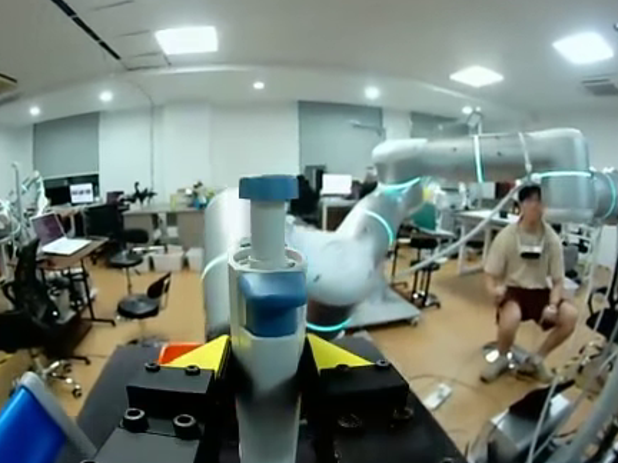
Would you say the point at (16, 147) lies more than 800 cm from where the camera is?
Nope.

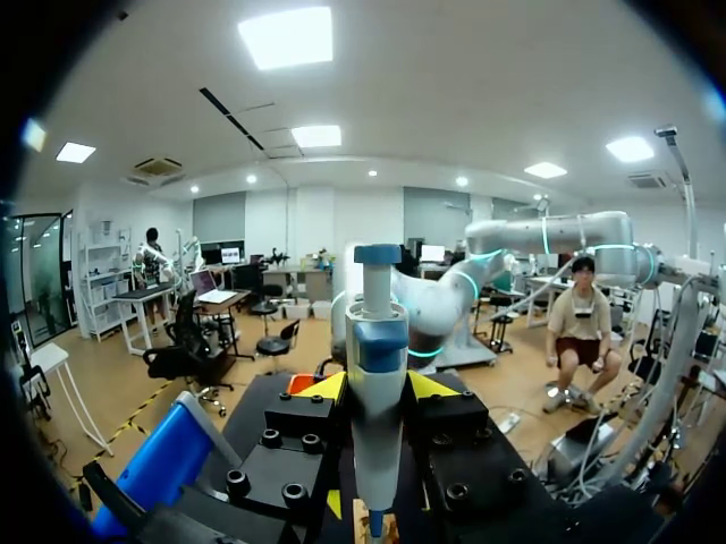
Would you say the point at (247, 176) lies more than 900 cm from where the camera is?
Nope.

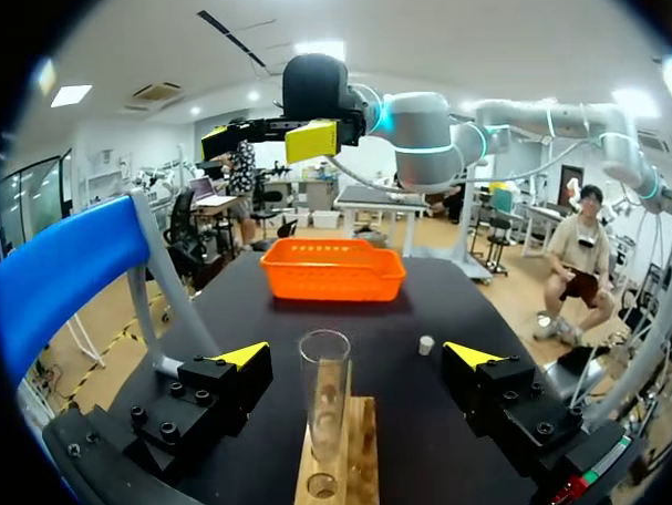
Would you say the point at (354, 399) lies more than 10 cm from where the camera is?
Yep.

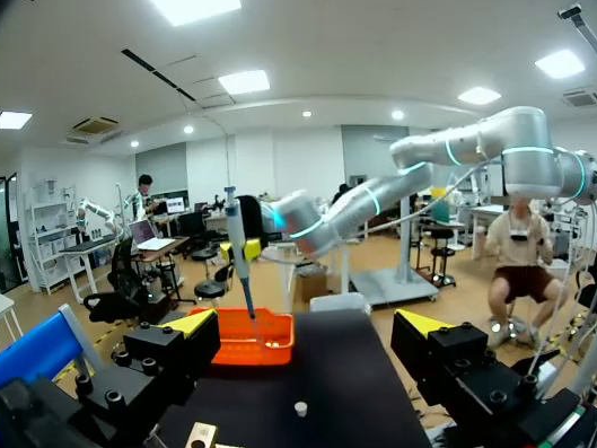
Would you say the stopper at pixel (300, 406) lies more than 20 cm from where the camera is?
Yep.

